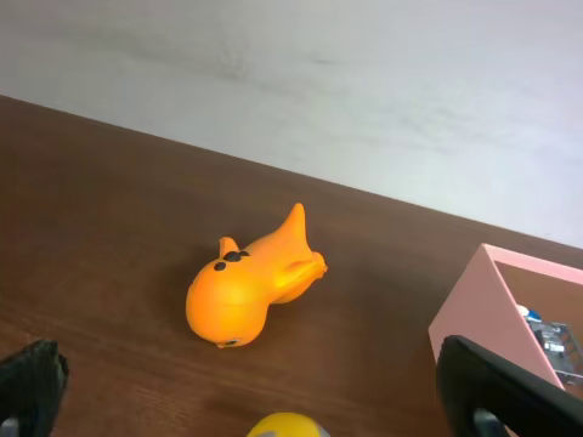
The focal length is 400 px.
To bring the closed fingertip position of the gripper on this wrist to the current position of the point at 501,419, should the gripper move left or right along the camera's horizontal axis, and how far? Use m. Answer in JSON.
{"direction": "right", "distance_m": 0.049}

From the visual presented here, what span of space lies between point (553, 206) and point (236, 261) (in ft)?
1.78

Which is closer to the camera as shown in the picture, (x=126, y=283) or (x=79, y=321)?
(x=79, y=321)

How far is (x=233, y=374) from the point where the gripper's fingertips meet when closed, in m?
0.21

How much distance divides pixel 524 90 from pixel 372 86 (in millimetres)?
197

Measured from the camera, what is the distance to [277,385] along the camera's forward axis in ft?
0.95

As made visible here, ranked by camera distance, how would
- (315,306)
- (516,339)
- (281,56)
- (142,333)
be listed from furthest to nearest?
(281,56)
(315,306)
(142,333)
(516,339)

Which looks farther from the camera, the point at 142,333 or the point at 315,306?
the point at 315,306

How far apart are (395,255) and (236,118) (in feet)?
1.02

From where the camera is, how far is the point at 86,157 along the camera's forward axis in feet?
1.68

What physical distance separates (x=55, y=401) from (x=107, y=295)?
25.1 cm

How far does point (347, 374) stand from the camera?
31.6 centimetres

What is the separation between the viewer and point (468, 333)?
32.4 centimetres

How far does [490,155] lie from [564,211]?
146mm

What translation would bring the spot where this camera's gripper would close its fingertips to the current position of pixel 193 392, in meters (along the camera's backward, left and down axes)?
(-0.171, 0.058, 0.086)

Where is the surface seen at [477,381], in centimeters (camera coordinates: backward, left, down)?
(-8.3, -3.8, 3.3)

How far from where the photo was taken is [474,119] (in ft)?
1.89

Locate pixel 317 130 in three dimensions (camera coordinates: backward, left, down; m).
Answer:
(-0.602, -0.037, -0.133)

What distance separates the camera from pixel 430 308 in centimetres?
41.8

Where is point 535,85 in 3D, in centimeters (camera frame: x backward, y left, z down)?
(-54.9, -31.9, -17.6)

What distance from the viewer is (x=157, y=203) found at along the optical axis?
45.7cm

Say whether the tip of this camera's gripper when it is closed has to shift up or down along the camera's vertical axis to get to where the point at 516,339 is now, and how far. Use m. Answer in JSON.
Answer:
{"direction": "down", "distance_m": 0.046}

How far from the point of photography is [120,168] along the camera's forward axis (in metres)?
0.51

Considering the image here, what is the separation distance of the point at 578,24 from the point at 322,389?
53.8 centimetres

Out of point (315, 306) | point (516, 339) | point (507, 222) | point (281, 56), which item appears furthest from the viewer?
point (507, 222)

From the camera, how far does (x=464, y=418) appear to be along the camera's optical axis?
89 mm

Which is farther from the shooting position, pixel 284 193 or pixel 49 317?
pixel 284 193
